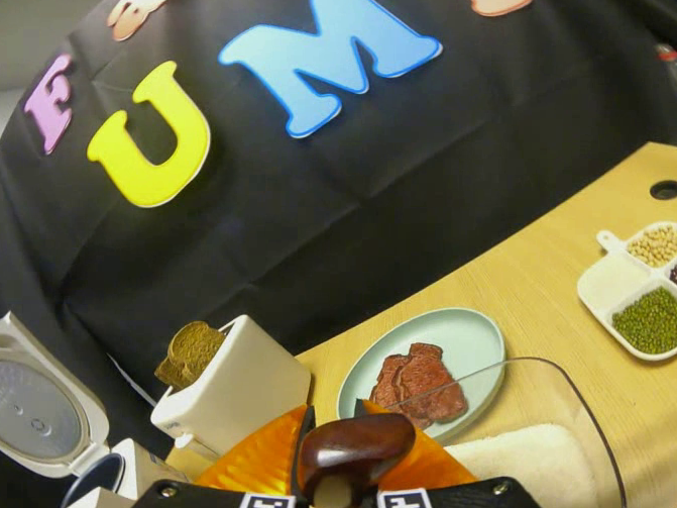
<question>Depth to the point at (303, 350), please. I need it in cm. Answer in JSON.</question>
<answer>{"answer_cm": 66.8}</answer>
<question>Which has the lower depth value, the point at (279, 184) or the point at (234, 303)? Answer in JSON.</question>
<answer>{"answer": "point at (279, 184)"}</answer>
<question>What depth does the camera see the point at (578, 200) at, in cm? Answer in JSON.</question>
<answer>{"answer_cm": 43.1}</answer>
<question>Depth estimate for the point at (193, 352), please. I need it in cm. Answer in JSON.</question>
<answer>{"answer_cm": 34.8}</answer>
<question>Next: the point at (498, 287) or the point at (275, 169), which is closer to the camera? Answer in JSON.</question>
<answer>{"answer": "point at (498, 287)"}</answer>
